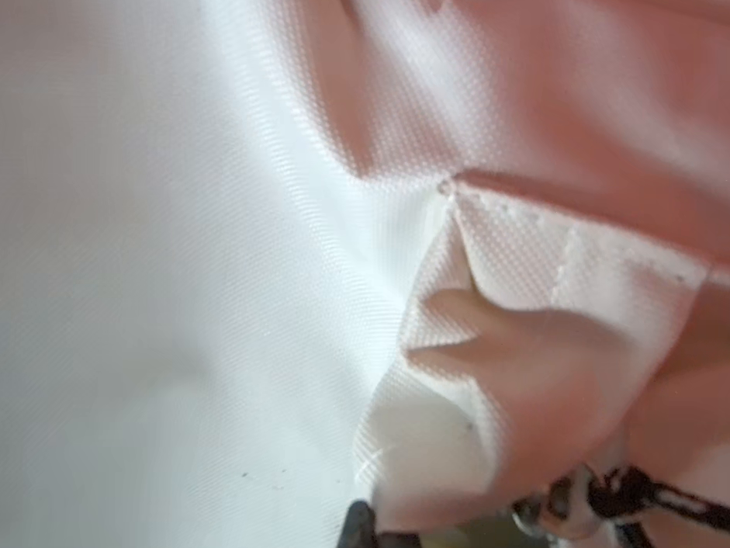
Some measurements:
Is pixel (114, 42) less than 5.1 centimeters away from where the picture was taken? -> nope
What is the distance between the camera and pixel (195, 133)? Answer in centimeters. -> Roughly 11.0 centimeters from the viewpoint.
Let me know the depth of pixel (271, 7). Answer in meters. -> Maybe 0.088 meters.
